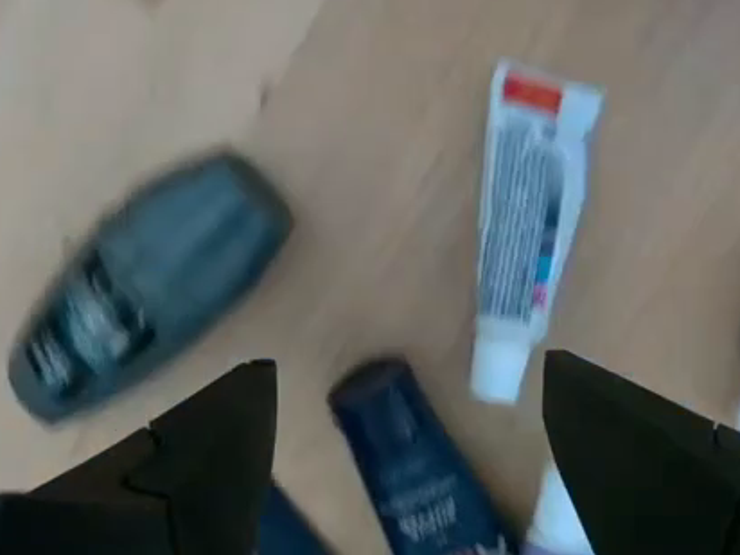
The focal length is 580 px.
Does a tool sliding straight from the grey bottle seen at 144,284 to the dark blue tube move toward the image's left edge?
no
From this camera angle, which side of the dark blue tube should you search to find the grey bottle seen at 144,284: right or left?
left
